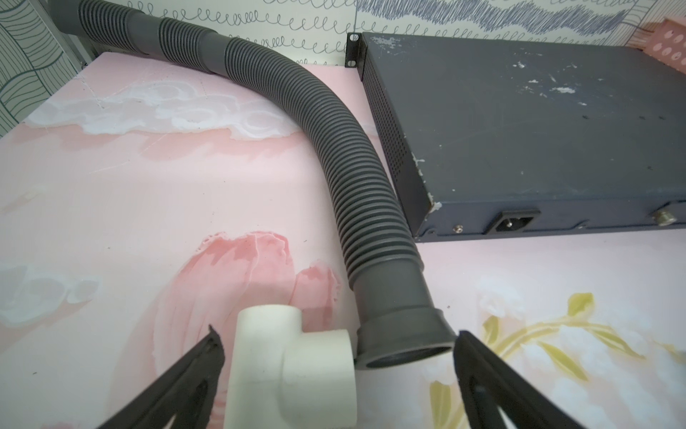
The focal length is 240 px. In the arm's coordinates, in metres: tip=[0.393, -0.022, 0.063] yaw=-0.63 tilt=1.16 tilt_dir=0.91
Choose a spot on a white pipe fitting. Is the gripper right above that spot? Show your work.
White pipe fitting: pixel (291, 379)
Where the gripper would land: (336, 356)
Error right in the picture ≈ -0.020 m
Error up in the picture ≈ -0.008 m
Picture right, in the arm's axes = (cos(yaw), sin(yaw)) = (cos(-0.63), sin(-0.63)) = (0.808, -0.589)
Picture up, in the arm's axes = (-sin(yaw), cos(yaw)) = (0.589, 0.808)
Move = error right × picture right + error up × picture up = -0.020 × (0.808, -0.589) + (-0.008) × (0.589, 0.808) = (-0.021, 0.005) m
Goal = tip + move = (0.393, -0.022) + (-0.021, 0.005) = (0.372, -0.017) m
Length of the move = √((-0.021)² + 0.005²) = 0.022 m
Lined up (within 0.02 m)? 0.022 ≥ 0.02, so no
